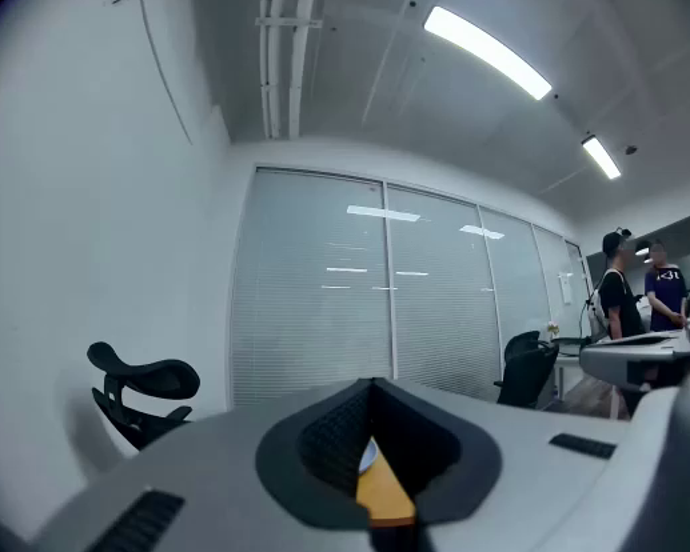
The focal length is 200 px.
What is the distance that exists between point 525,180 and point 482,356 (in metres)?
2.79

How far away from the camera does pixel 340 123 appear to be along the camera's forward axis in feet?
5.69

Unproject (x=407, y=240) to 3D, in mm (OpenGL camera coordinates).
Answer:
(494, 285, -1533)

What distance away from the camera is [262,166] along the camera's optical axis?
1.45 meters

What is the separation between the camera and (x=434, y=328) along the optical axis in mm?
1382

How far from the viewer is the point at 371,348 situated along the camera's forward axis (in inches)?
50.76

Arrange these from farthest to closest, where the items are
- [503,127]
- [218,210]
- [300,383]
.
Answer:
[503,127] → [218,210] → [300,383]

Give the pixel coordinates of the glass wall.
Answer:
(326, 303)

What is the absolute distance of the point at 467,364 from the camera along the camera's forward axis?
1348mm

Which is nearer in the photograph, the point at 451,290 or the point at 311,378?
the point at 311,378

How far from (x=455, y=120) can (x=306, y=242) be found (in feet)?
7.18

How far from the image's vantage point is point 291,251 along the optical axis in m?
1.37

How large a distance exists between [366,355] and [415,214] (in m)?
1.21

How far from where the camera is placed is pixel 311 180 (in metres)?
1.53

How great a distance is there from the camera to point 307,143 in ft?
5.24

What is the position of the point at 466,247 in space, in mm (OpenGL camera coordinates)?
(1102, 272, -1632)

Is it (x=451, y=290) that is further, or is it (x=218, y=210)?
(x=451, y=290)

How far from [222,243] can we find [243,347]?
0.70m
